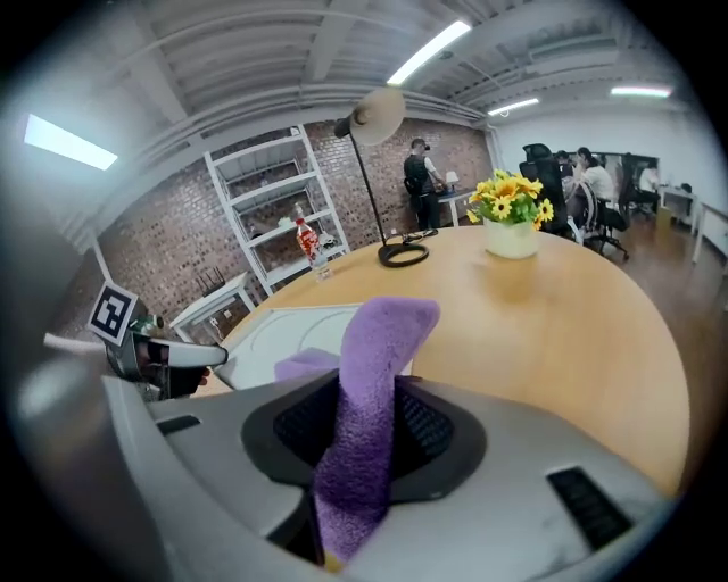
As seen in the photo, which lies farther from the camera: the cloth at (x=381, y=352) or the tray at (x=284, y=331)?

the tray

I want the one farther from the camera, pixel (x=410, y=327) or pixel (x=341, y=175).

pixel (x=341, y=175)

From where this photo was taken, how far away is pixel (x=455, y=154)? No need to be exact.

3.1 meters

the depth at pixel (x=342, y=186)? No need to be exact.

2.3 meters

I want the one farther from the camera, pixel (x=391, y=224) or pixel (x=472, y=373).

pixel (x=391, y=224)

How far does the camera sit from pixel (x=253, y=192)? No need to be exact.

1.3 meters

